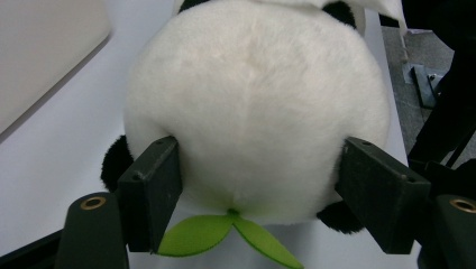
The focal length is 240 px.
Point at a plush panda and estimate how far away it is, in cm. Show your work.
Location: (256, 84)
Edges: (132, 71), (384, 141)
Size in pixels = √((384 − 132)² + (141 − 71)²) = 262 px
Real size ≈ 10.9 cm
Depth = focal length × real size ÷ size in pixels = 240 × 10.9 ÷ 262 = 10.0 cm
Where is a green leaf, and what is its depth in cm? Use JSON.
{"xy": [200, 232], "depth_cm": 9.1}
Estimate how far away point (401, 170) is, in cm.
6.8
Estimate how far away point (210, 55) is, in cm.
8.9
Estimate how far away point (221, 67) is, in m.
0.09
